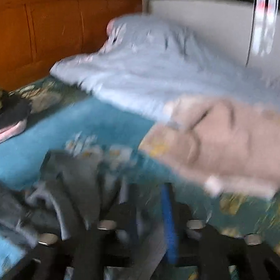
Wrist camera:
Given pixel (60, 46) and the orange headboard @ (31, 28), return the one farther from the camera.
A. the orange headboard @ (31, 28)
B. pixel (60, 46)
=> B
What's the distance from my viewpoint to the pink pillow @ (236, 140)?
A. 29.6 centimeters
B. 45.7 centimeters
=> B
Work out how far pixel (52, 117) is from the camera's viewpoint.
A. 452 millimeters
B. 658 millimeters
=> B
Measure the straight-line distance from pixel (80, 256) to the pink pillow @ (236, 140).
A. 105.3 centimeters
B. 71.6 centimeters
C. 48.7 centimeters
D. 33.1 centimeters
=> C
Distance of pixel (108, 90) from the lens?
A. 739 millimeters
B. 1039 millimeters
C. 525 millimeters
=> A
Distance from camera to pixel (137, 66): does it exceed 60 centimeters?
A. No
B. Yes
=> B
